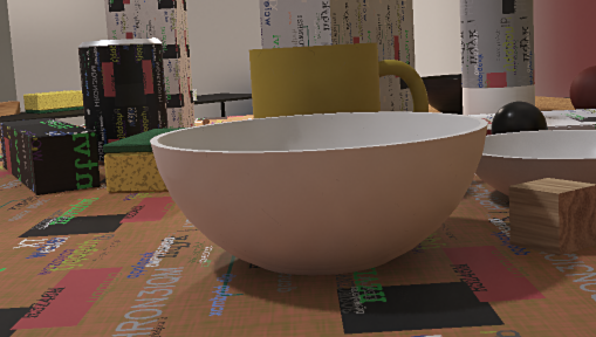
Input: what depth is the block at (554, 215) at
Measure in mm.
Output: 325
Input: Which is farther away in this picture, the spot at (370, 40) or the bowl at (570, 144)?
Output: spot at (370, 40)
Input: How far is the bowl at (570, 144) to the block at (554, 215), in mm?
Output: 178
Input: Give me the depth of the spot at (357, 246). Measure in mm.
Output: 295
